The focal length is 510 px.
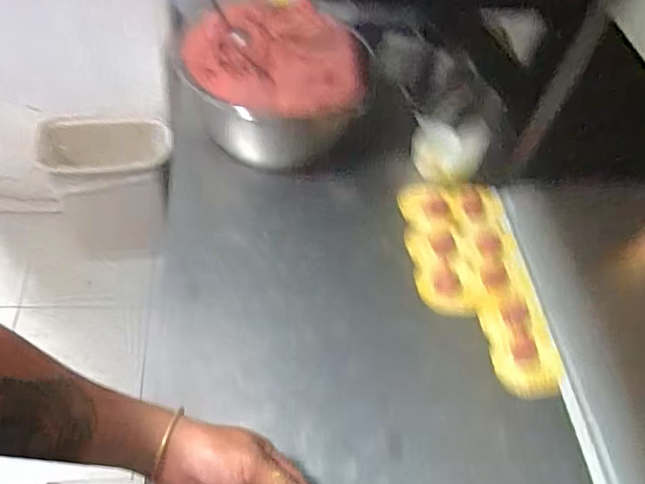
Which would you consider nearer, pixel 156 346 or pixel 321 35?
pixel 321 35

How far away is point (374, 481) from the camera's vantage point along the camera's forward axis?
521 mm

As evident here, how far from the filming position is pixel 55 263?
1573mm

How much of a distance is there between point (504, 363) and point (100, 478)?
3.355ft

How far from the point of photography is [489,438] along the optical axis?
1.799 ft

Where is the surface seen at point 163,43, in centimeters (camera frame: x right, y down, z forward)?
(-34.6, -41.7, 115.9)

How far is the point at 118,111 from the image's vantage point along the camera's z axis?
139.0cm

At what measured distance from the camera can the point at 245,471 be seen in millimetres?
399

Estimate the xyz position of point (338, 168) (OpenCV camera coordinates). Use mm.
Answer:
(23, -112, 855)

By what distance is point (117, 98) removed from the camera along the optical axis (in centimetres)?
135.8

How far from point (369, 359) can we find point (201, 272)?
3.449 feet

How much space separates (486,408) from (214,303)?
110.5cm

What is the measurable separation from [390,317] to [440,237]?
0.178 meters

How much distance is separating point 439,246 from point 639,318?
425 millimetres

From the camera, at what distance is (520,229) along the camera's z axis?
0.879 meters

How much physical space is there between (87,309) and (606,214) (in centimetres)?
139.0

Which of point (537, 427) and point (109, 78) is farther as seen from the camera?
point (109, 78)

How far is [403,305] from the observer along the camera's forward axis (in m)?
0.632

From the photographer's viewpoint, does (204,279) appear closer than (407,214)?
No

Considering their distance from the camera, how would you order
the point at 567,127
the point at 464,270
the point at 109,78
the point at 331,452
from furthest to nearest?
the point at 109,78
the point at 567,127
the point at 464,270
the point at 331,452

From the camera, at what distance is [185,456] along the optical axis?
0.394m

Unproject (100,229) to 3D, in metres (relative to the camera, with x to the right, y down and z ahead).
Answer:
(-0.694, -0.033, 1.571)

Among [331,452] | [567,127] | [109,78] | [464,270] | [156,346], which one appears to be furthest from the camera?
[156,346]
